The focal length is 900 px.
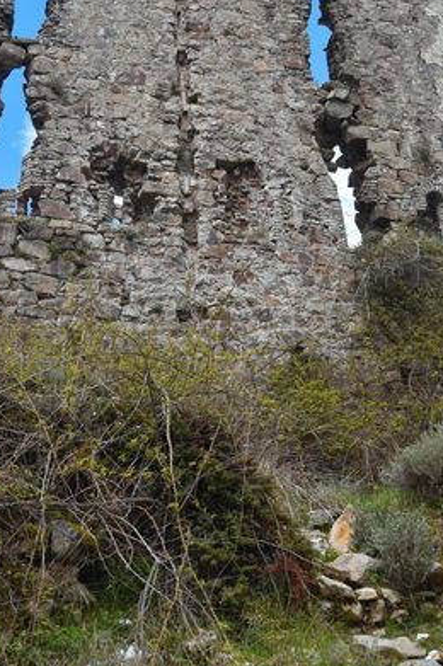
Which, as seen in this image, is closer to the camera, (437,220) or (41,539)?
(41,539)

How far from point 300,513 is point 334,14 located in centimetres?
755

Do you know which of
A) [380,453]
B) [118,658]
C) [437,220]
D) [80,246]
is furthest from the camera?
[437,220]

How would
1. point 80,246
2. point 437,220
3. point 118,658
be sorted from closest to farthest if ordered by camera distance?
1. point 118,658
2. point 80,246
3. point 437,220

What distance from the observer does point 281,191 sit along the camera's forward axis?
370 inches

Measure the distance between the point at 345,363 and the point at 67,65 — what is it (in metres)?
4.26

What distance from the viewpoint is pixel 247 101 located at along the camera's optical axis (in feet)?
32.1

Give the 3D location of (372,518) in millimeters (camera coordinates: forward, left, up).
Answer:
(5272, -877, -1077)

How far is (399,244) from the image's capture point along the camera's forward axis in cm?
914

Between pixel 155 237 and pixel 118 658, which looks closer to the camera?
pixel 118 658

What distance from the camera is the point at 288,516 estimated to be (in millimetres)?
4849

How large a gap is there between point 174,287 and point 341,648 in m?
4.96

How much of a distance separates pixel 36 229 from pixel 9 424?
4.05 meters

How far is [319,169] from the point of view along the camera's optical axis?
31.8 feet

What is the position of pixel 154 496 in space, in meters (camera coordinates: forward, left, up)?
(4.61, 0.34, -0.83)

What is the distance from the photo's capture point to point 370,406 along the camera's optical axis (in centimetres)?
762

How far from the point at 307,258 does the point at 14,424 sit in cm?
508

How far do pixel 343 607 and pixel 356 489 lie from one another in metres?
1.97

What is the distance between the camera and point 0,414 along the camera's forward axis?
4.64 metres

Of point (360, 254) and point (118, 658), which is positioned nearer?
point (118, 658)

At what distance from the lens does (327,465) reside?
23.2ft

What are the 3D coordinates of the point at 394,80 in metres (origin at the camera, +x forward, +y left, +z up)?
(10.44, -2.03, 2.96)

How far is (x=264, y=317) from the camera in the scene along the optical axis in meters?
8.69
